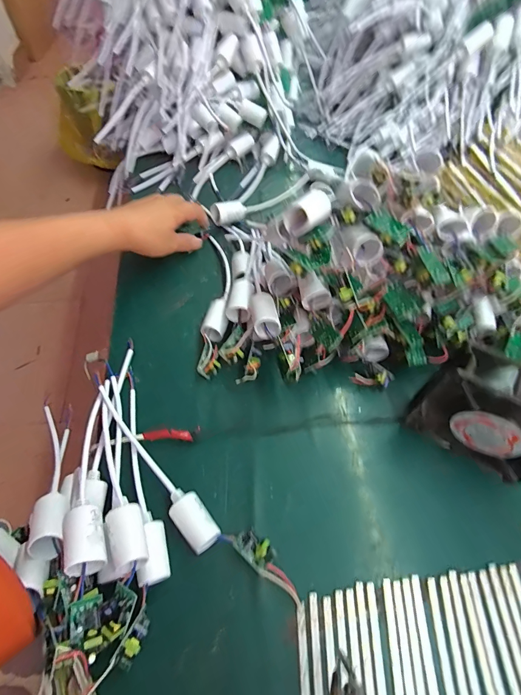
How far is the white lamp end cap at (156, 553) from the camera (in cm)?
30.7
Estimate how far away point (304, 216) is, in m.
0.33
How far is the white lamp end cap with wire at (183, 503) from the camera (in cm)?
35.0
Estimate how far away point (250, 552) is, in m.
0.31
